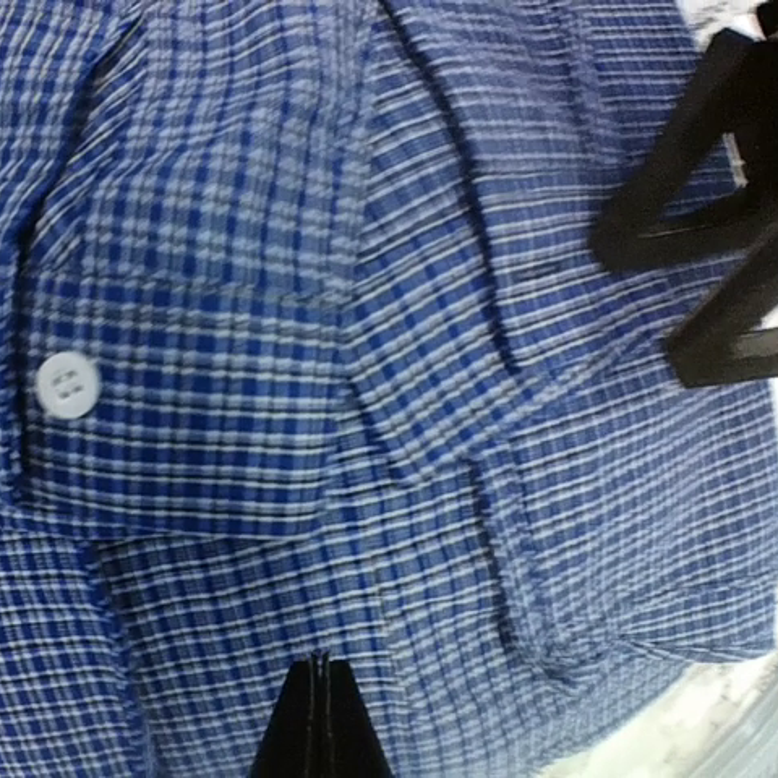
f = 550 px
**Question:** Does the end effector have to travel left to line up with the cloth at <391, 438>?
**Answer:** nope

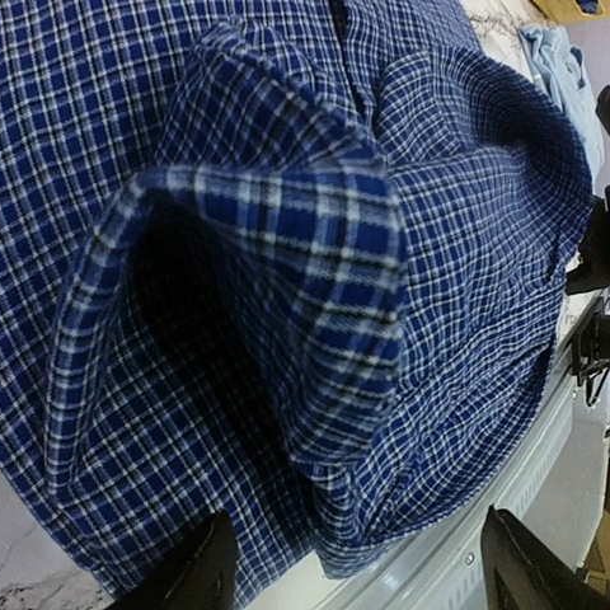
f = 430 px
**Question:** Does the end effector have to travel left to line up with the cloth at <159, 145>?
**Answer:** yep

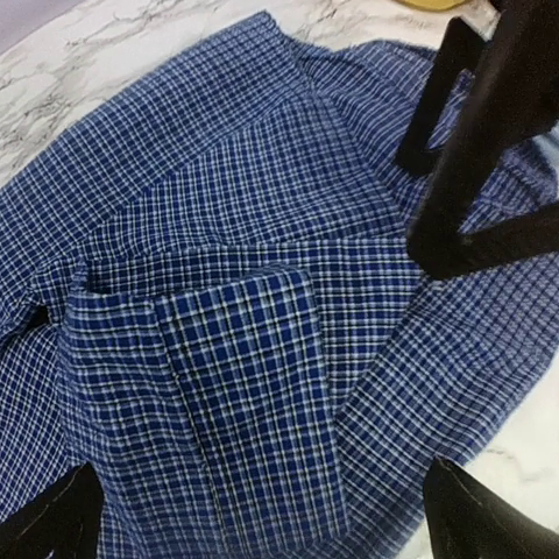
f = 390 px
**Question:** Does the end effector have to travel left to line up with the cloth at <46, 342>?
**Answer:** yep

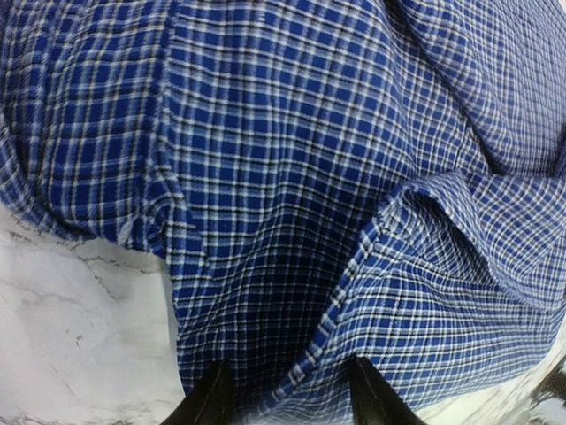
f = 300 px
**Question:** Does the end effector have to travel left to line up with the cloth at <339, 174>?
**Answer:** nope

